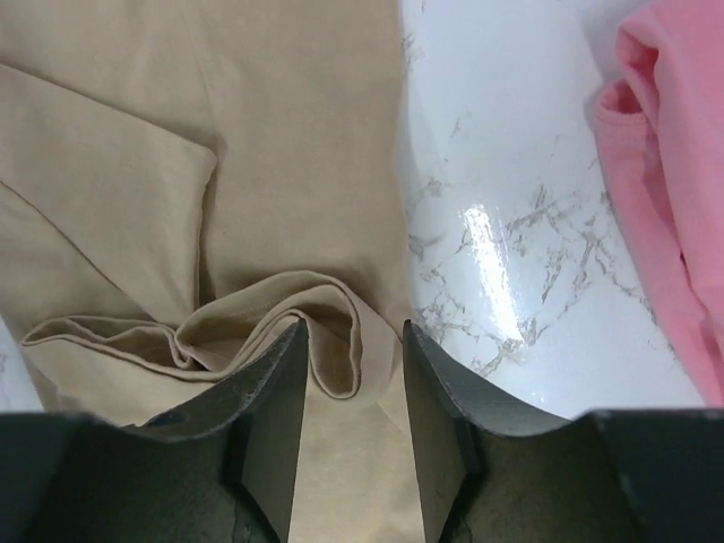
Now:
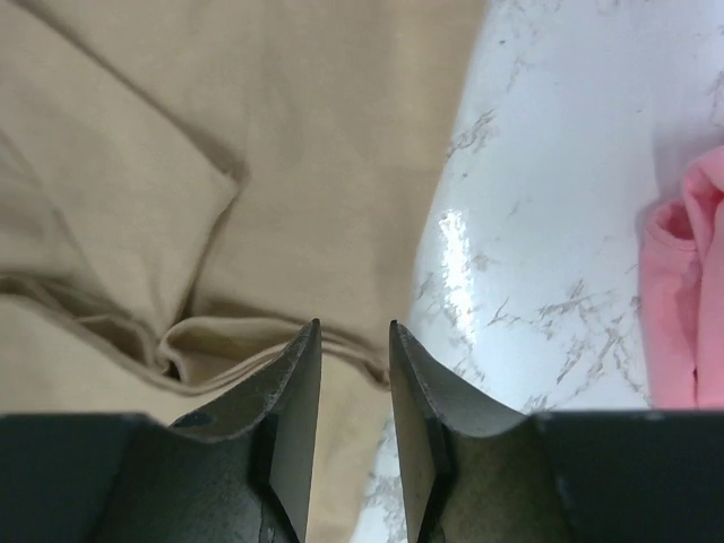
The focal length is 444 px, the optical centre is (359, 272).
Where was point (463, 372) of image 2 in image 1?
[442, 307]
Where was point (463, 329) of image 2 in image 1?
[431, 262]
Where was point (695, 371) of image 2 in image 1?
[682, 256]
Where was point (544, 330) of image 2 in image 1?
[516, 247]
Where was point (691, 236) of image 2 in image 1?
[639, 109]
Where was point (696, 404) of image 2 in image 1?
[693, 293]
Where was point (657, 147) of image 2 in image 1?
[589, 31]
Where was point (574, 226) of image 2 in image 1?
[521, 132]
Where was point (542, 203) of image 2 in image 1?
[483, 114]
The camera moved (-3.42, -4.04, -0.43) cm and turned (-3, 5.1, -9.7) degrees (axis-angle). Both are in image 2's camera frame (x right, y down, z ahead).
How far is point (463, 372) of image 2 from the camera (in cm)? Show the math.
In image 1: (442, 307)
Lens distortion: small
With the camera's turn undone = (442, 307) rotated by (3, -5.1, 9.7) degrees = (397, 293)
Shift in y = 293 - 372 = -79 px
Pixels from centre = 293 - 272 = 21 px
Depth = (focal length * move down - pixels from centre * move ahead) / shift = (444 * (-4.04) - 21 * (-0.43)) / (-79) = (-1793.76 - (-9.03)) / (-79) = -1784.73 / (-79) = 22.6 cm
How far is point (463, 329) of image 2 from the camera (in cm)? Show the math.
In image 1: (431, 262)
Lens distortion: small
With the camera's turn undone = (431, 262) rotated by (3, -5.1, 9.7) degrees = (394, 248)
Shift in y = 248 - 329 = -81 px
Pixels from centre = 248 - 272 = -24 px
Depth = (focal length * move down - pixels from centre * move ahead) / shift = (444 * (-4.04) - (-24) * (-0.43)) / (-81) = (-1793.76 - 10.32) / (-81) = -1804.08 / (-81) = 22.3 cm
